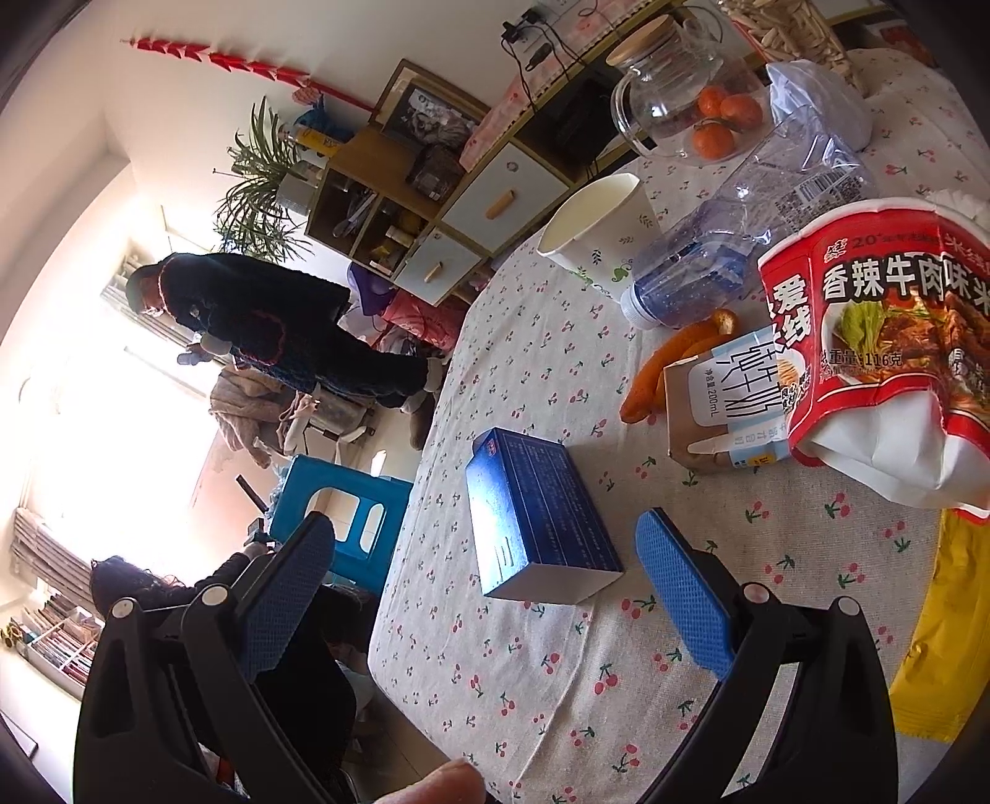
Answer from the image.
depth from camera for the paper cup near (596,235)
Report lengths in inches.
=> The paper cup near (596,235) sits about 8.2 in away.
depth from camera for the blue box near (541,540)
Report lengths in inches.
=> The blue box near (541,540) sits about 6.9 in away.
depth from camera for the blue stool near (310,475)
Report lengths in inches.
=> The blue stool near (310,475) sits about 40.4 in away.
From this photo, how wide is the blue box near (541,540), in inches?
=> About 2.8 in across.
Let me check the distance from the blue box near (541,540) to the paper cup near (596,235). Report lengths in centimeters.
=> Around 17.6 cm, point to point.
